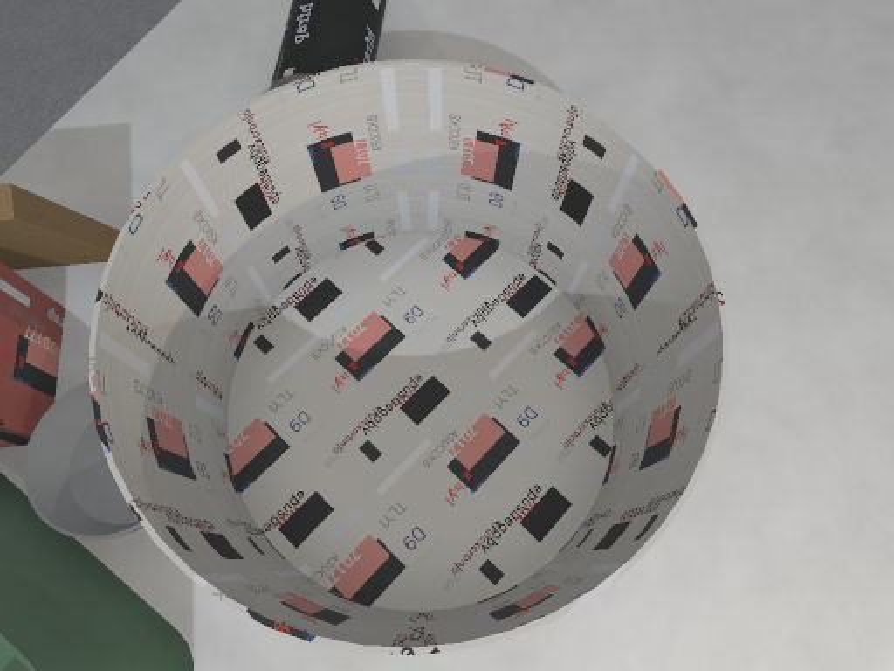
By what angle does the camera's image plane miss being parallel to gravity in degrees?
approx. 69°
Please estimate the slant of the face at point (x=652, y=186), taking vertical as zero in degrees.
approx. 0°
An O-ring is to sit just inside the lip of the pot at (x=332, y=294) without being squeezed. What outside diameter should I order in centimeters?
approx. 24.4 cm
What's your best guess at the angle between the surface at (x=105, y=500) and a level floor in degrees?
approx. 0°
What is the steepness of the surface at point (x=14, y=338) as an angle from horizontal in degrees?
approx. 90°
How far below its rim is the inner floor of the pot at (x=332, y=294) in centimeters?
approx. 15.0 cm
